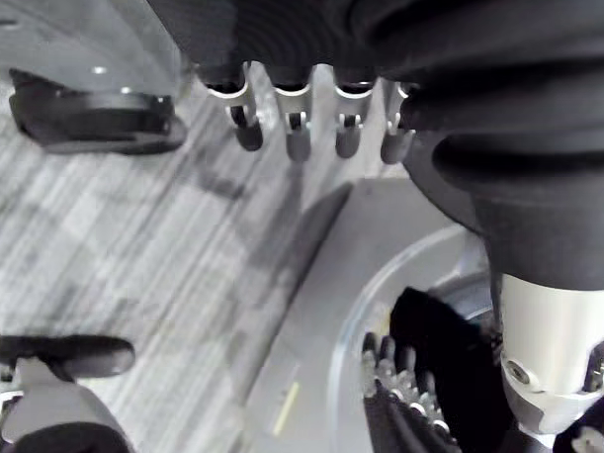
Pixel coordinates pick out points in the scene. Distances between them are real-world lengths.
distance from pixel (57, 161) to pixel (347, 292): 18.6 inches
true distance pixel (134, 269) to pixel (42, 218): 5.7 inches
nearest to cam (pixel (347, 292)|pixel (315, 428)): pixel (315, 428)
